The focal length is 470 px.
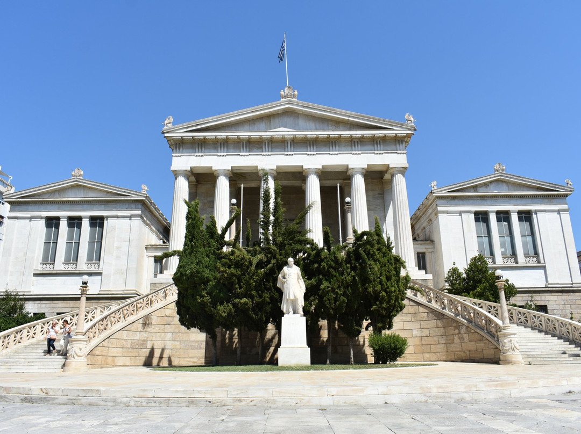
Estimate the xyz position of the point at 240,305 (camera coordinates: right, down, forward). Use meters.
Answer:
(-2.11, 3.76, 19.94)

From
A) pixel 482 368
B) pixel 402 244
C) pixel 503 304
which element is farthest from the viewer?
pixel 402 244

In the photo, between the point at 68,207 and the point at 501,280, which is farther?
the point at 68,207

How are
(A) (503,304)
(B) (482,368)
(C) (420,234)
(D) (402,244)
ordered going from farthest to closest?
(C) (420,234) > (D) (402,244) > (A) (503,304) > (B) (482,368)

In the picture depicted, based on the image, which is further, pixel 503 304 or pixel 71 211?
pixel 71 211

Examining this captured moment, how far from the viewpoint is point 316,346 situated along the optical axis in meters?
23.6

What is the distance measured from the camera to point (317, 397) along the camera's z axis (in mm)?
7844

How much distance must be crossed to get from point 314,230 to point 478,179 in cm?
1561

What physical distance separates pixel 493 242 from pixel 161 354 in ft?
91.5

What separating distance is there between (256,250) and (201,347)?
6628 millimetres

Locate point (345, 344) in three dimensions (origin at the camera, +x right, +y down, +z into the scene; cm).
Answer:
(279, 644, 2377)

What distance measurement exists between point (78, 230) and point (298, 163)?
18.8m

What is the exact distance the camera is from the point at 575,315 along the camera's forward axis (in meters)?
35.8

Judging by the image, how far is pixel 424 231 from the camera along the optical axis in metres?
43.5

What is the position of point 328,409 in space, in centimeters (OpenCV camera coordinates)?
(59, 301, 733)

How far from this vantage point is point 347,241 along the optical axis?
23078mm

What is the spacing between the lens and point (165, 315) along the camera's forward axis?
24016mm

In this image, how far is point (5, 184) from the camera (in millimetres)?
62531

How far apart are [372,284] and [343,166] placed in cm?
1718

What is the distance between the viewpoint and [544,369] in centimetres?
1424

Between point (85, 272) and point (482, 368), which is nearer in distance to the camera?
point (482, 368)

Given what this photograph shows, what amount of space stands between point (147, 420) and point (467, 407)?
4.87 metres

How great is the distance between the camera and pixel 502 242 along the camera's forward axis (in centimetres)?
3862
